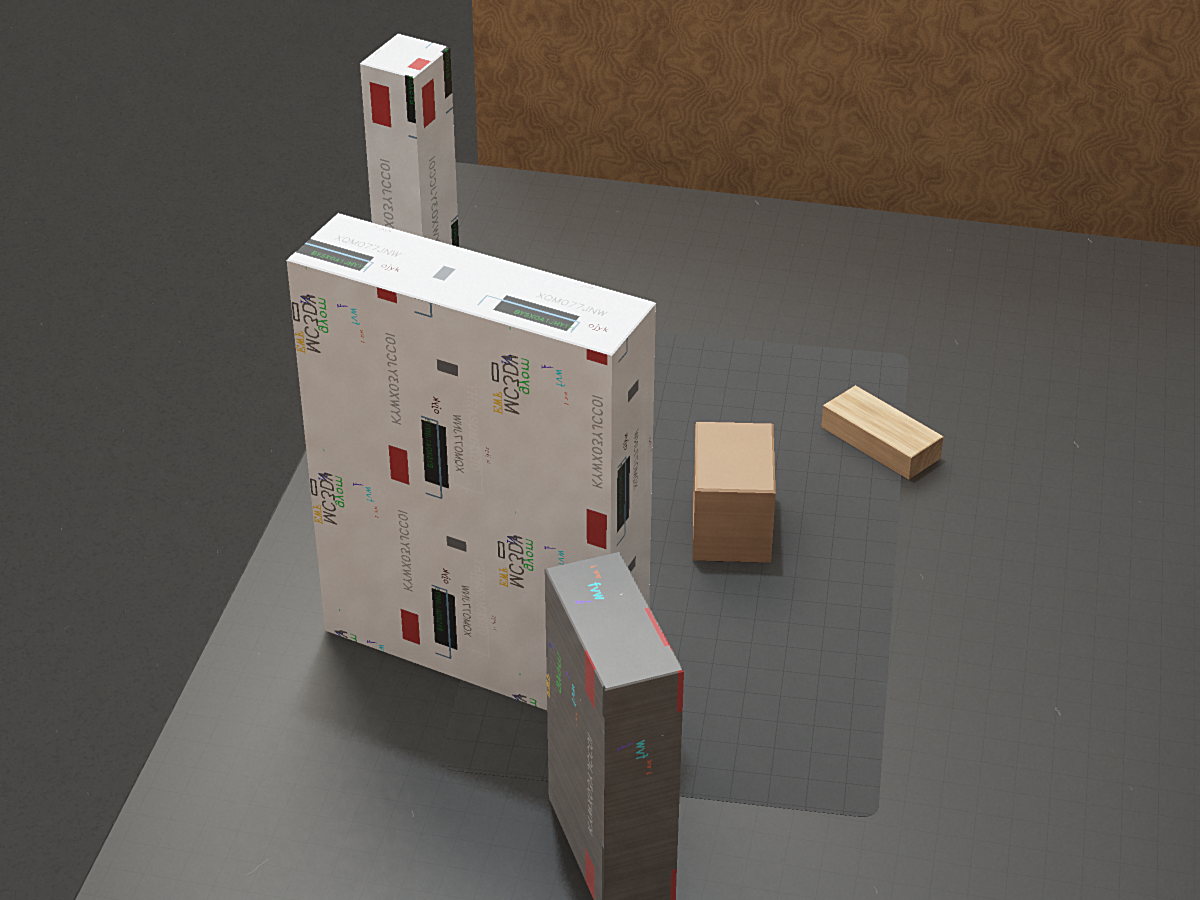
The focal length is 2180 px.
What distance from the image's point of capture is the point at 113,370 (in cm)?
253.1

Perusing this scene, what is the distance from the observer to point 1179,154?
5.614 ft

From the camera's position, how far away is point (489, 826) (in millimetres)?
1180

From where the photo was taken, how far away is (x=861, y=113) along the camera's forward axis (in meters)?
1.748

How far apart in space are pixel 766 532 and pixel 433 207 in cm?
34.3

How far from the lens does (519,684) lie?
49.04 inches

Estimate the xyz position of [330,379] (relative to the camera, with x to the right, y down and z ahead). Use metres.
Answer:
(-0.145, -0.038, 1.172)

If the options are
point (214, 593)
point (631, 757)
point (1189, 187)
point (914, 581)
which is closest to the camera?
point (631, 757)

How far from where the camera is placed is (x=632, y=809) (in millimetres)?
1082

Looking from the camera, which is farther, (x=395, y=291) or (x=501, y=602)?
(x=501, y=602)

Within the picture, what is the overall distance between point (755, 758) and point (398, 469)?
0.844 ft

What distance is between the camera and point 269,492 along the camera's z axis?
7.734ft

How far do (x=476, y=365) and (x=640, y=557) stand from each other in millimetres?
156

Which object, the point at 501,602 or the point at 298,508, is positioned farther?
the point at 298,508

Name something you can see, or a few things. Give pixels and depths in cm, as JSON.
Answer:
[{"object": "block", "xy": [882, 432], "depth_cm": 142.1}]

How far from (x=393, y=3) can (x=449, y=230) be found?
1.823m

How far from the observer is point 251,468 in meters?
2.389

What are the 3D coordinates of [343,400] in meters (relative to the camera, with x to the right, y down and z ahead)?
(-0.139, -0.027, 1.177)
